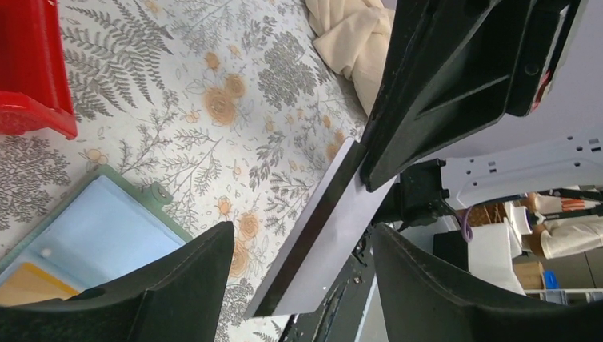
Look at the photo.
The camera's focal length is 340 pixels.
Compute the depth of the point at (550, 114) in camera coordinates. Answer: Its depth is about 0.655 metres.
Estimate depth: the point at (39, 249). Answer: The depth is 0.239 metres.
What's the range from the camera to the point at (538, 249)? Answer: Approximately 1.441 metres.
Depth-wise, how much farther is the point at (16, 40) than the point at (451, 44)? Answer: Something like 0.125 metres.
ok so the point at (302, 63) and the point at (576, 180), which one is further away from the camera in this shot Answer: Probably the point at (302, 63).
